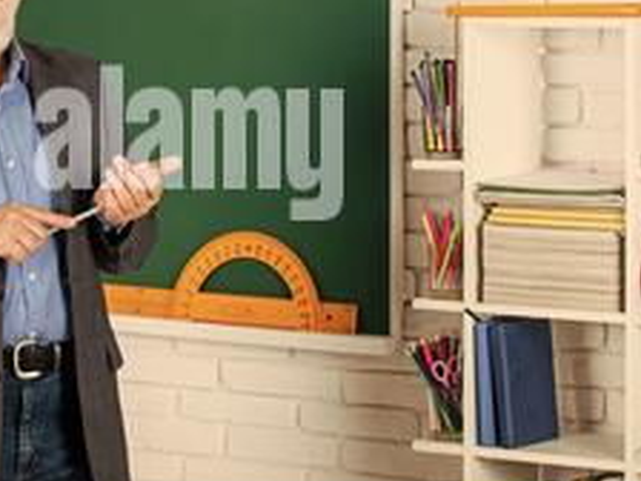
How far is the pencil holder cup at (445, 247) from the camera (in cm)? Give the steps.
Edges: (443, 210), (443, 298)
True size ≈ 16.1 cm
Size in pixels = 298 - 210 = 88 px
Focal length ≈ 2180 px
Distance from the camera = focal length * true size / size in pixels = 2180 * 16.1 / 88 = 398.8 cm
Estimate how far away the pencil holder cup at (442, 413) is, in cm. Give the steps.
Edges: (436, 393), (436, 438)
True size ≈ 8.1 cm
Size in pixels = 438 - 393 = 45 px
Distance from the camera = focal length * true size / size in pixels = 2180 * 8.1 / 45 = 392.4 cm
